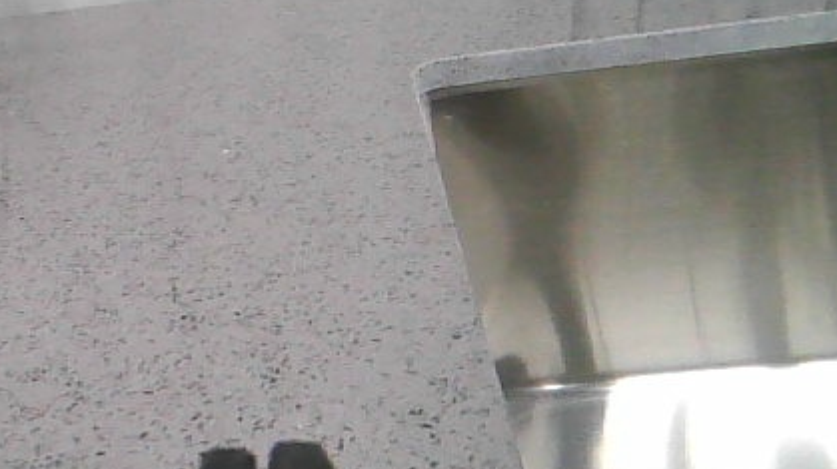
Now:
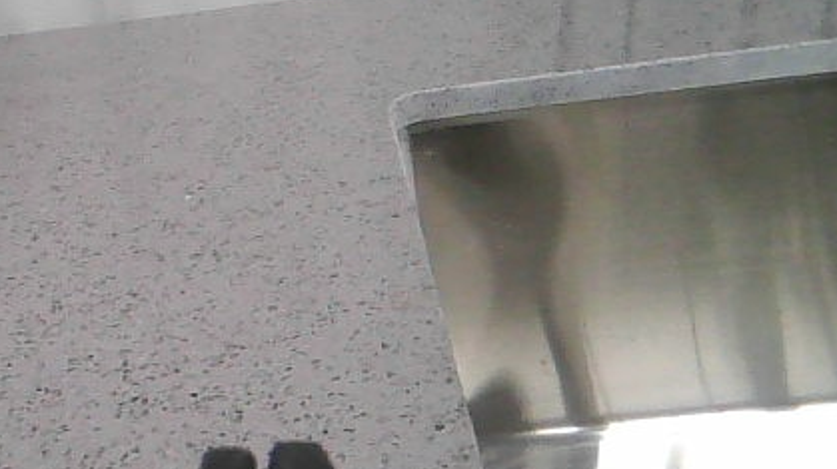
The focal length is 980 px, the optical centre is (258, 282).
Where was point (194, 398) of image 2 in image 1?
[238, 316]
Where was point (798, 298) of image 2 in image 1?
[800, 260]
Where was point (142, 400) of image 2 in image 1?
[191, 318]
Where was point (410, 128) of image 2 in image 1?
[431, 94]
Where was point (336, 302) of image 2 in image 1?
[364, 238]
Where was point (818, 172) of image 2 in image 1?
[817, 138]
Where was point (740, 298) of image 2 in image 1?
[743, 259]
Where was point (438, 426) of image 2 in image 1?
[456, 335]
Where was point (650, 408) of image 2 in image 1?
[657, 365]
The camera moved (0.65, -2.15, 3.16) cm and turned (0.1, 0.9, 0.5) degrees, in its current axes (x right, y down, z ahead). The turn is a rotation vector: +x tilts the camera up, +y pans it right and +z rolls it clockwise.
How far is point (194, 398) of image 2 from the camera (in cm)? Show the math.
Match in image 1: (238, 316)
Lens distortion: small
With the camera's turn undone = (238, 316) rotated by (-0.1, -0.9, -0.5) degrees = (223, 318)
Shift in y = 318 − 398 = -80 px
Pixels from centre = 318 − 282 = 36 px
Depth = (focal length × move down − pixels from centre × move ahead) ÷ shift = (980 × (-2.15) − 36 × 3.16) ÷ (-80) = (-2107 − 113.76) ÷ (-80) = -2220.76 ÷ (-80) = 27.8 cm
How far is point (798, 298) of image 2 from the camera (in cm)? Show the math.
Match in image 1: (800, 260)
Lens distortion: small
With the camera's turn undone = (800, 260) rotated by (-0.1, -0.9, -0.5) degrees = (780, 257)
Shift in y = 257 − 298 = -41 px
Pixels from centre = 257 − 282 = -25 px
Depth = (focal length × move down − pixels from centre × move ahead) ÷ shift = (980 × (-2.15) − (-25) × 3.16) ÷ (-41) = (-2107 − (-79)) ÷ (-41) = -2028 ÷ (-41) = 49.5 cm
